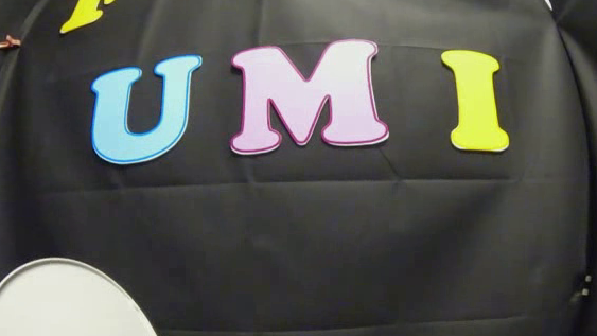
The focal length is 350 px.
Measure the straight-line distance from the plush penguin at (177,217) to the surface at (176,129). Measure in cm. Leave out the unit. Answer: No plush penguin in view
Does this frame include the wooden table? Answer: Nope
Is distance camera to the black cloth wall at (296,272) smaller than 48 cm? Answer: Nope
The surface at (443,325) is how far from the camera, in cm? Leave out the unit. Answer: 65.8
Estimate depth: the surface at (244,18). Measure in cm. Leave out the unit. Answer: 86.6
